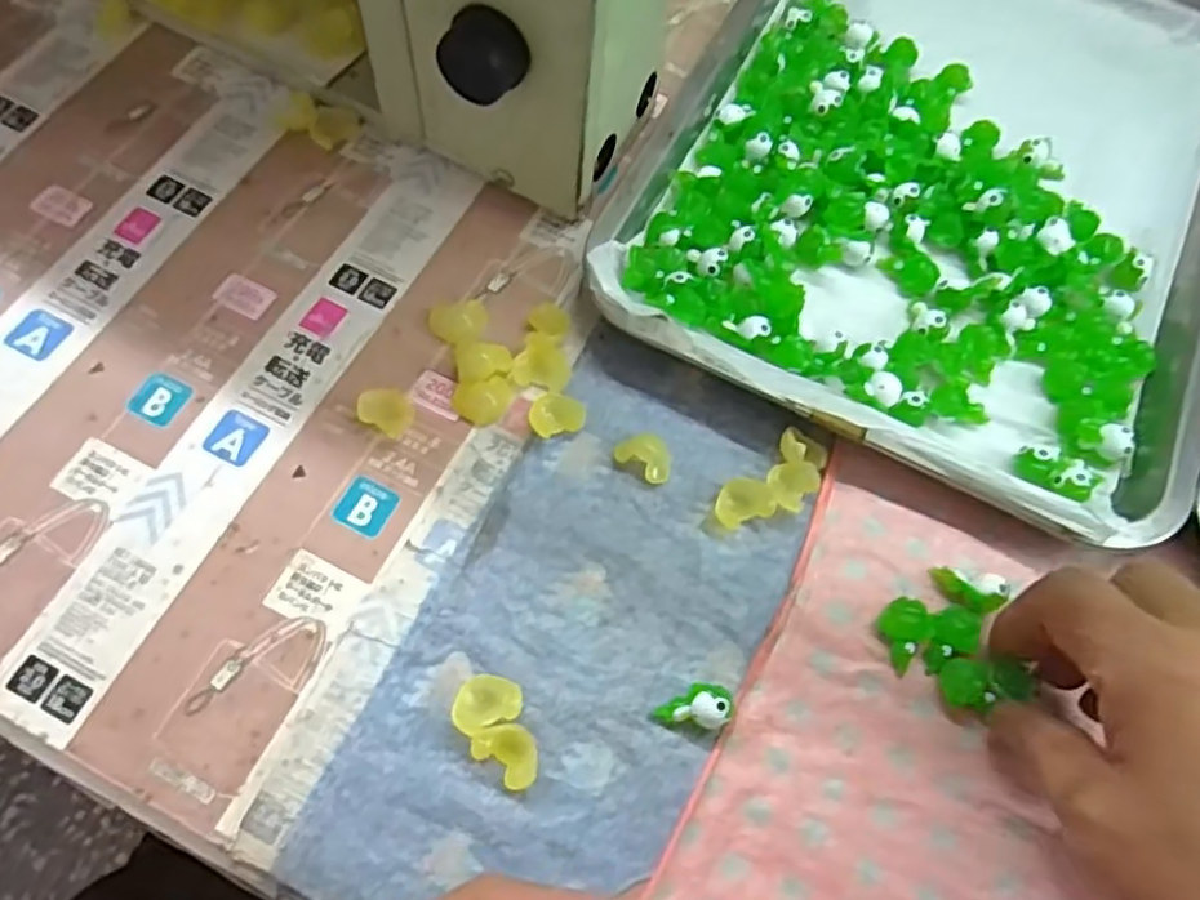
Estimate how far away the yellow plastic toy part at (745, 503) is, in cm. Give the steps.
Edge pixels: (713, 504), (777, 504)
True span ≈ 2.5 cm
Span in the image = 777 − 713 = 64 px
Focal length ≈ 840 px
Distance from the camera = focal length × true span ÷ span in the image = 840 × 2.5 ÷ 64 = 32.8 cm
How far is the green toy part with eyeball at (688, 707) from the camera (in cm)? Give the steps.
Edge pixels: (655, 708), (732, 716)
True span ≈ 2.7 cm
Span in the image = √((732 − 655)² + (716 − 708)²) = 77 px
Distance from the camera = focal length × true span ÷ span in the image = 840 × 2.7 ÷ 77 = 29.5 cm
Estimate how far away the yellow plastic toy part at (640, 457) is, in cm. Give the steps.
Edge pixels: (611, 458), (670, 458)
True span ≈ 2.4 cm
Span in the image = 670 − 611 = 59 px
Distance from the camera = focal length × true span ÷ span in the image = 840 × 2.4 ÷ 59 = 34.2 cm
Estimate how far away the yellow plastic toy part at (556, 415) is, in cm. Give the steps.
Edge pixels: (527, 415), (585, 415)
True span ≈ 2.4 cm
Span in the image = 585 − 527 = 58 px
Distance from the camera = focal length × true span ÷ span in the image = 840 × 2.4 ÷ 58 = 34.8 cm
